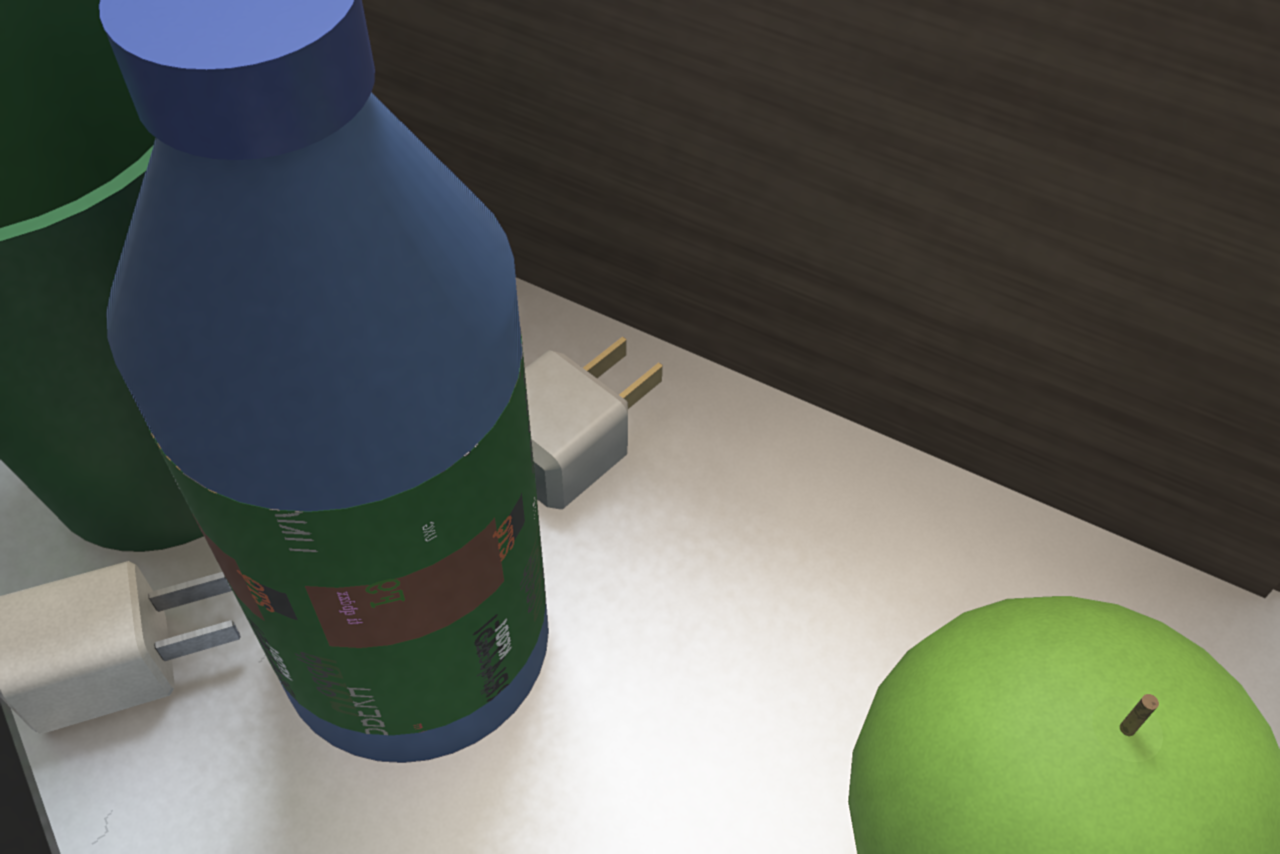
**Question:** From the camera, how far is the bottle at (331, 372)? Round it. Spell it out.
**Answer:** Six inches

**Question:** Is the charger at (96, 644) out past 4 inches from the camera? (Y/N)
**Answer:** Y

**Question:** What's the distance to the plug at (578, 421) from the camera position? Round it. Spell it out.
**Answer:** Eleven inches

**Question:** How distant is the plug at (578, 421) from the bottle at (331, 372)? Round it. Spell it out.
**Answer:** Five inches

